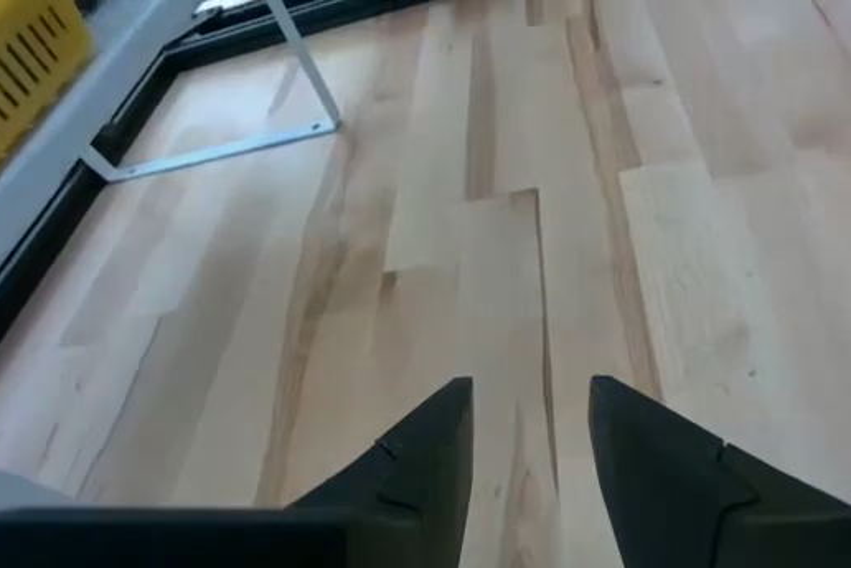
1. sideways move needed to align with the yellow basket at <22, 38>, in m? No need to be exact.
The TCP must translate sideways to align with the yellow basket at <22, 38>, by 0.16 metres to the left.
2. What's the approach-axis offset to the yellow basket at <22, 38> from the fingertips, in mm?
The axial distance from the jaws to the yellow basket at <22, 38> is 96 millimetres.
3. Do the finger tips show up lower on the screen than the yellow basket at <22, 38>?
Yes.
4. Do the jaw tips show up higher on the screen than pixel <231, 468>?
Yes.
